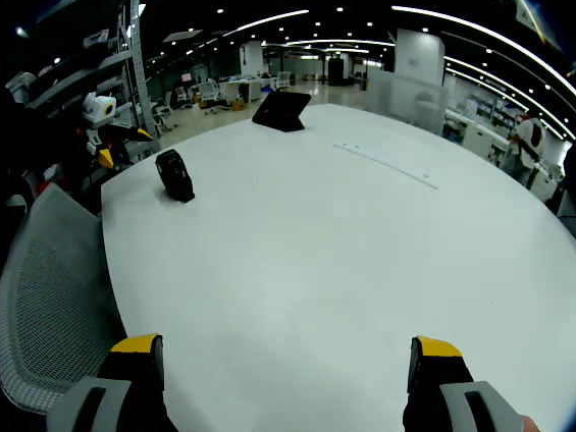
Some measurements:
3D distance between the spot at pixel column 349, row 73 and the spot at pixel column 462, row 226: 609 cm
the spot at pixel column 336, row 156 distance from lens: 48 cm
the spot at pixel column 439, row 125 range from camera: 83 cm
